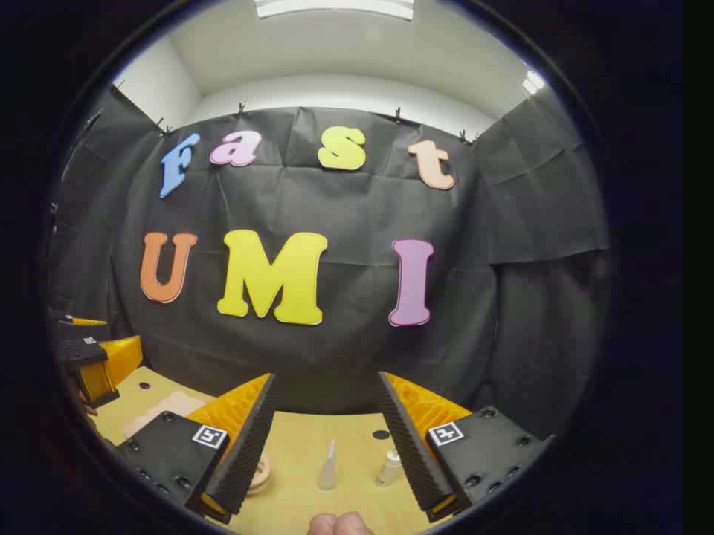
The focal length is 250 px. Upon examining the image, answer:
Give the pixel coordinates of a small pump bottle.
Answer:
(390, 468)

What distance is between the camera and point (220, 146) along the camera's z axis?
74.2cm

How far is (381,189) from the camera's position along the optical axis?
0.814 m

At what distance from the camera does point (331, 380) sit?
2.332ft

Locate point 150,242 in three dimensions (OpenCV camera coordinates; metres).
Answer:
(-0.726, -0.128, 0.641)

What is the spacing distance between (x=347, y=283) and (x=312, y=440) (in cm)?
56.6

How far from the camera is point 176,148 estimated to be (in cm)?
69.8

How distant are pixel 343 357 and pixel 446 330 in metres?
0.374

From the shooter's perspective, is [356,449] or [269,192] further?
[269,192]

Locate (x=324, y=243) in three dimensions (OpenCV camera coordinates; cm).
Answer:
(-9.8, -8.7, 75.1)

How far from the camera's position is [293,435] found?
546 millimetres

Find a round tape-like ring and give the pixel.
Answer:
[260,472]

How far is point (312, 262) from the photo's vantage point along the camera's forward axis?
0.737 m

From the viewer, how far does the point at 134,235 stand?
2.008 feet

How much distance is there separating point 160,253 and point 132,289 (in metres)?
0.195

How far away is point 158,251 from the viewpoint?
2.149 ft

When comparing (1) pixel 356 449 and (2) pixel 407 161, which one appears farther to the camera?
(2) pixel 407 161

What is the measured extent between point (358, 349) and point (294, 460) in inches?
17.15

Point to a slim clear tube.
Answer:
[329, 466]
